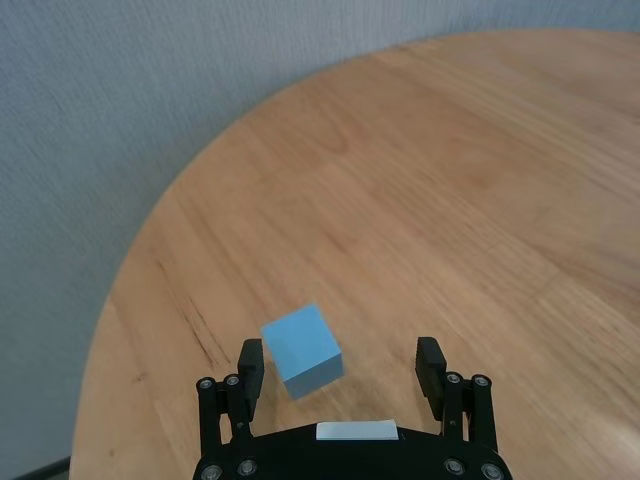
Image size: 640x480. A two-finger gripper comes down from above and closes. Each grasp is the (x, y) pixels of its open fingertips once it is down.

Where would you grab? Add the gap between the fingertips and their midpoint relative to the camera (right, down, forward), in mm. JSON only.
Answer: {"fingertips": [[259, 381], [349, 335]], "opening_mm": 52, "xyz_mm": [-5, 59, 204]}

